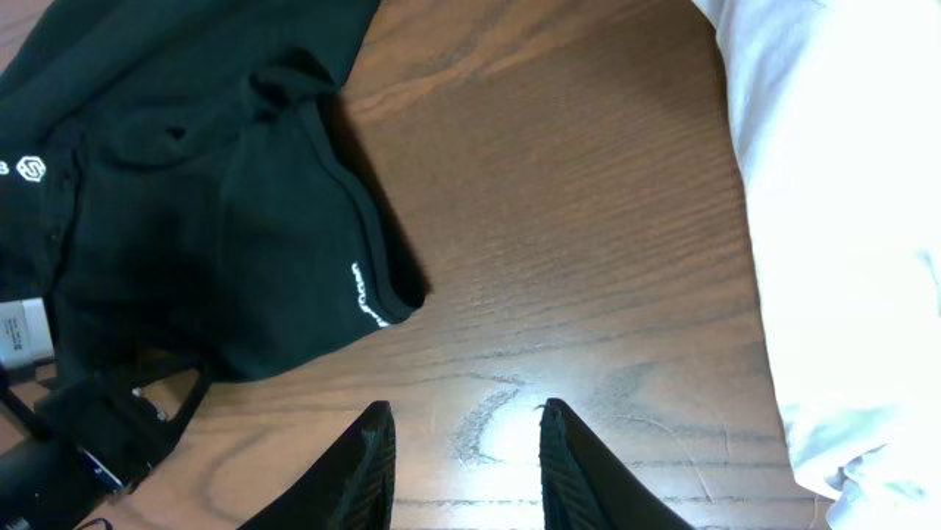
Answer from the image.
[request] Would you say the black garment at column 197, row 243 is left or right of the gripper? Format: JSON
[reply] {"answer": "left"}
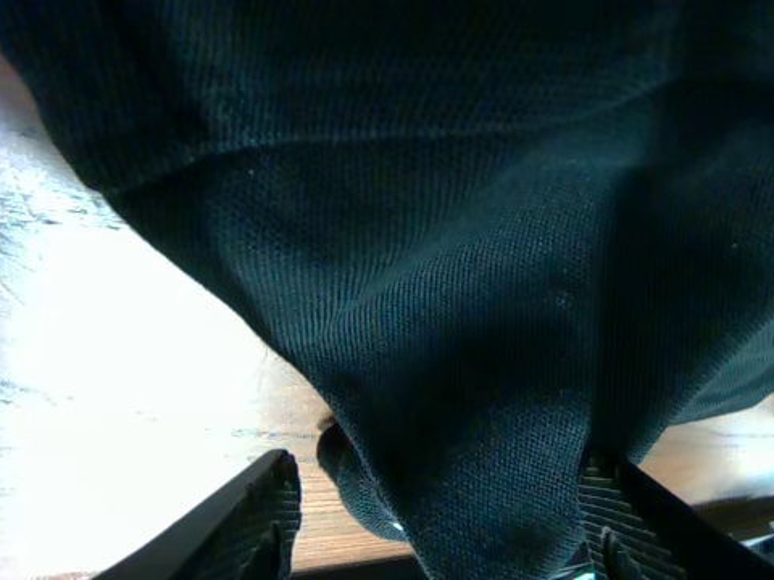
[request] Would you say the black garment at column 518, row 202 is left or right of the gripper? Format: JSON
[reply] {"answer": "right"}
